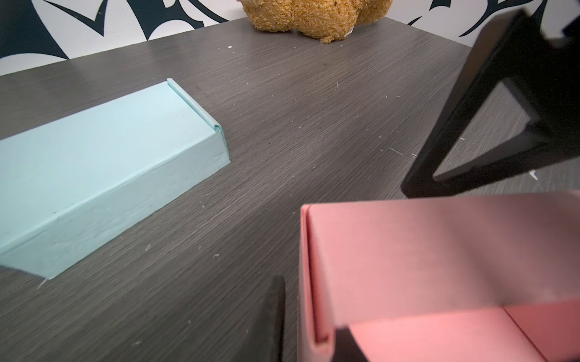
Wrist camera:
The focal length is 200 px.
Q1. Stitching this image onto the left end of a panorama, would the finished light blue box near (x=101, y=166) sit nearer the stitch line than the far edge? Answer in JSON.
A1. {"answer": "no"}

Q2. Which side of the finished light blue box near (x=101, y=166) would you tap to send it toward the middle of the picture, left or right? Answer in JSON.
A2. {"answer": "left"}

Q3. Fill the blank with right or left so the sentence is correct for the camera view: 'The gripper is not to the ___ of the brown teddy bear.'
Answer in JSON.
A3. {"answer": "right"}

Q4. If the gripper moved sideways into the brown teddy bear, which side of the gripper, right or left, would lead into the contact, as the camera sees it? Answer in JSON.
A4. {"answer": "right"}

